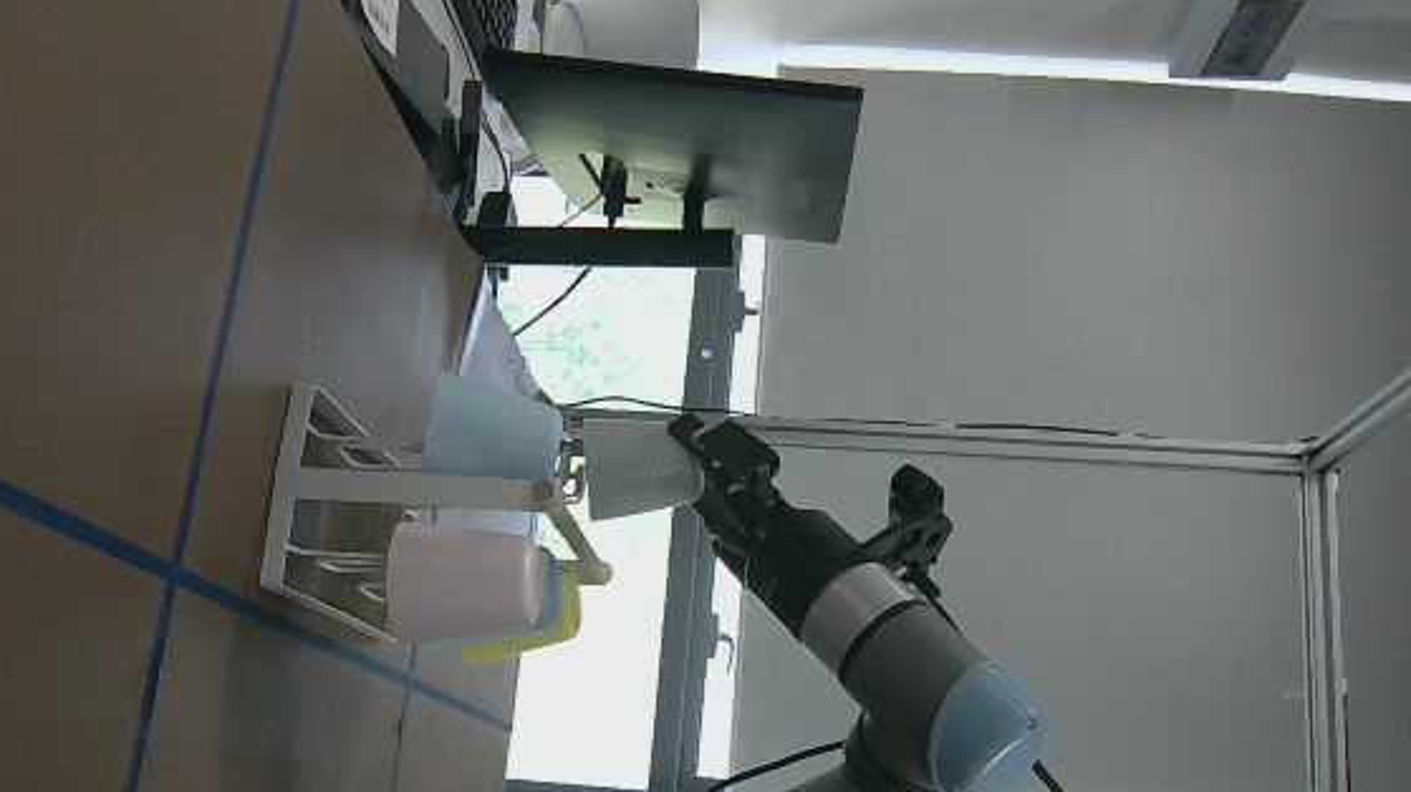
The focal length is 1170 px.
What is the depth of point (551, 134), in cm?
110.7
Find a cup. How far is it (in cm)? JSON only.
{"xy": [639, 470], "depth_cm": 78.6}
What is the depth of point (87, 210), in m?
0.519
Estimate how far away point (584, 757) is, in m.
2.733
